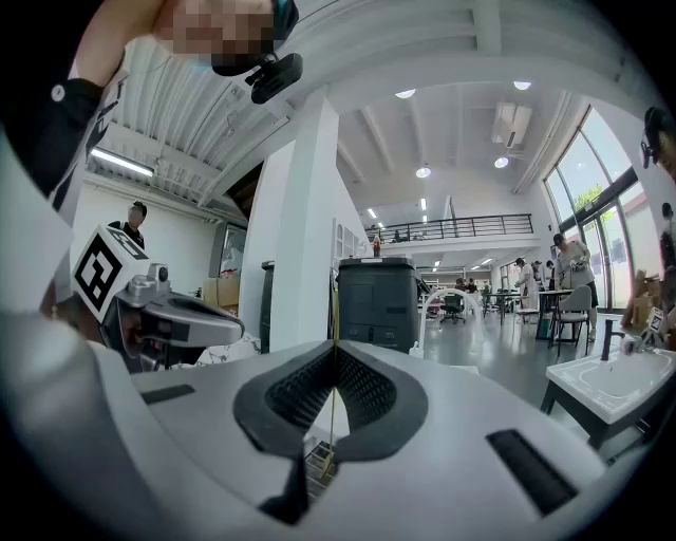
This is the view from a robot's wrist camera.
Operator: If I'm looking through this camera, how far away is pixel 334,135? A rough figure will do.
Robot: 1.0 m.
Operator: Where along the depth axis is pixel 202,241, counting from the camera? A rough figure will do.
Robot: 3.0 m.
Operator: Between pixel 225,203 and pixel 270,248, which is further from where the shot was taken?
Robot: Pixel 225,203.
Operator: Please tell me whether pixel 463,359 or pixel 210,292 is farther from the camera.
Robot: Pixel 463,359.
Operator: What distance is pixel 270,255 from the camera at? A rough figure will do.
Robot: 1.7 m.
